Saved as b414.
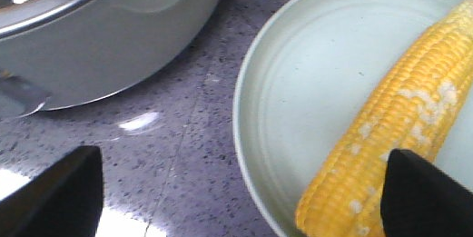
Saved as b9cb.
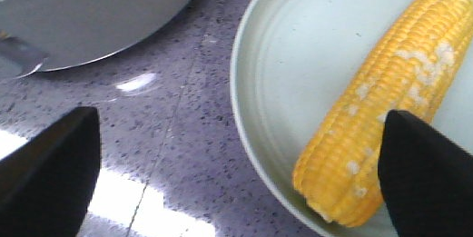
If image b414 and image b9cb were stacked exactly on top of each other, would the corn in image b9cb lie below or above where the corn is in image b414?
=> Above.
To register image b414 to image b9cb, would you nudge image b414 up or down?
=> Up.
